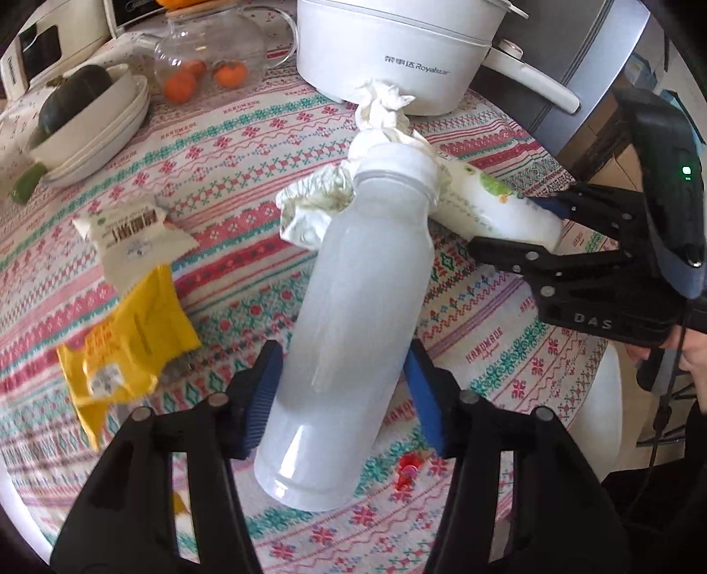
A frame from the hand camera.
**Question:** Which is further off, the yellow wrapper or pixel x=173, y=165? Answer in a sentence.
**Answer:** Of the yellow wrapper and pixel x=173, y=165, the one with the larger depth is pixel x=173, y=165.

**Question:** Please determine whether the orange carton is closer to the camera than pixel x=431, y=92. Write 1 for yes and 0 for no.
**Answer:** I don't see any orange carton in this image.

